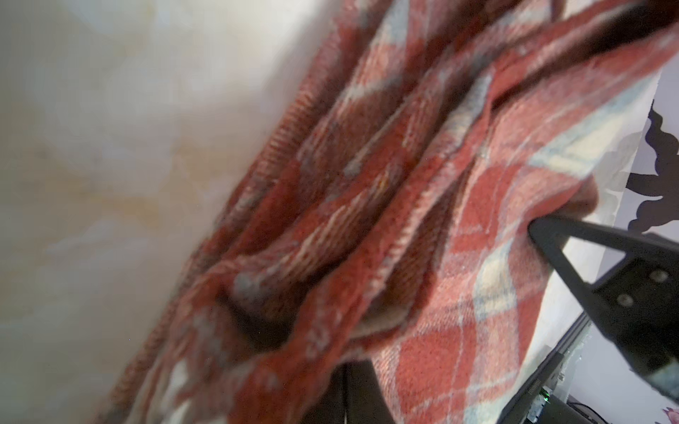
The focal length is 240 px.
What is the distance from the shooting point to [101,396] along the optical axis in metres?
0.067

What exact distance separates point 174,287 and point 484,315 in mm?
153

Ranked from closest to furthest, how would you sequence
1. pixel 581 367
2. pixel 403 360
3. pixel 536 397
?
pixel 403 360, pixel 536 397, pixel 581 367

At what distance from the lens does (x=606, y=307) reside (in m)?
0.153

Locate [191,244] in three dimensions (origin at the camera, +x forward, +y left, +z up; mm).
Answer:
(70, 45, -12)

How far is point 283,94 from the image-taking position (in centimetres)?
7.2

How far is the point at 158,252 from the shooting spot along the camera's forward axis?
6.6 cm

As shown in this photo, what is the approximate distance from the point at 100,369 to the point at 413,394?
124mm

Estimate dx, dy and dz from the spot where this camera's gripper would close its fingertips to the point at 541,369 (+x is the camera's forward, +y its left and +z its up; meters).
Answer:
(0.259, -0.297, -0.183)

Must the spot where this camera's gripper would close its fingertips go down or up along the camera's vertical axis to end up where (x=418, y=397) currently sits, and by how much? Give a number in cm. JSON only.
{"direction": "down", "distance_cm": 4.2}

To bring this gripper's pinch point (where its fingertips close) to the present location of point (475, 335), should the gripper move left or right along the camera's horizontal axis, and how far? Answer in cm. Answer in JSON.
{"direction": "right", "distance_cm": 7.5}

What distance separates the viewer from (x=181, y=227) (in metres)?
0.068

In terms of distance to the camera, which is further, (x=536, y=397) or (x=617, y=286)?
(x=536, y=397)

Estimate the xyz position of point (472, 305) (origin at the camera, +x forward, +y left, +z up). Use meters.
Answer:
(0.131, -0.072, -0.053)

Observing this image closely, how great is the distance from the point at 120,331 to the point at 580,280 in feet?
0.795

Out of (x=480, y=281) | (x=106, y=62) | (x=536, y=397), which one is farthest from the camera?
(x=536, y=397)

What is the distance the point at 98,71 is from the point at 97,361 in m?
0.070

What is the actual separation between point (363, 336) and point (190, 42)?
0.090 metres

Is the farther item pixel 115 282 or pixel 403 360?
pixel 403 360

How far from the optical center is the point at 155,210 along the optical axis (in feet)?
0.207

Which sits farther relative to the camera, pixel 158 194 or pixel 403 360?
pixel 403 360

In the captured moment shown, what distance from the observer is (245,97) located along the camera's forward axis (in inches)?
2.65

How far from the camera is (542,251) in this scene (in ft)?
0.560

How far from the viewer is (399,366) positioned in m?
0.111

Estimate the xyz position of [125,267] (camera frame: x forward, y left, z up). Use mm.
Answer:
(63, 58, -16)

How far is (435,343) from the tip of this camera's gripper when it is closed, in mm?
55

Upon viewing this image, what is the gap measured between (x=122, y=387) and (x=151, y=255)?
36mm
